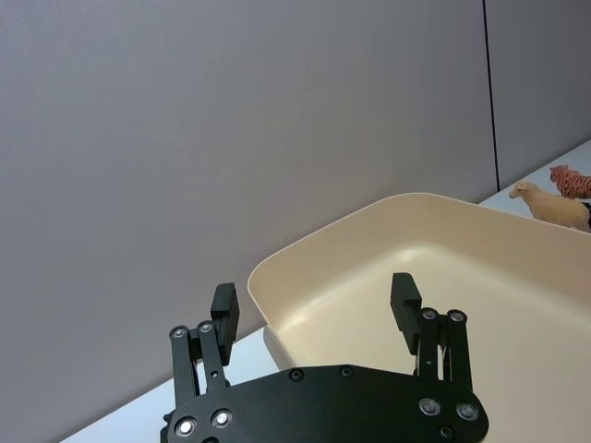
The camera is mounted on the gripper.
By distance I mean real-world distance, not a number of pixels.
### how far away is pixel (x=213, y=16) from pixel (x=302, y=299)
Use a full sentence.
The 3D distance between pixel (x=302, y=299) and pixel (x=213, y=16) comes to 30.3 cm.

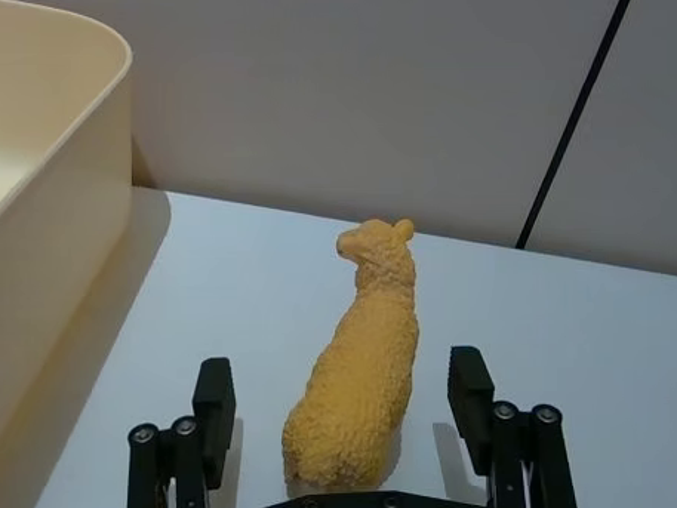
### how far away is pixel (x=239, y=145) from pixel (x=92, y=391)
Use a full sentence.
The 3D distance between pixel (x=92, y=391) and pixel (x=239, y=145) comes to 13.1 cm.

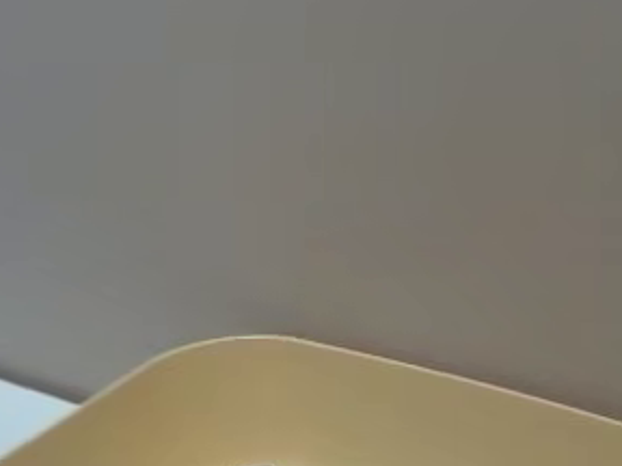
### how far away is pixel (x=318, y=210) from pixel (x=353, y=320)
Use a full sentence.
The 3D distance between pixel (x=353, y=320) and pixel (x=318, y=210) comes to 5.2 cm.

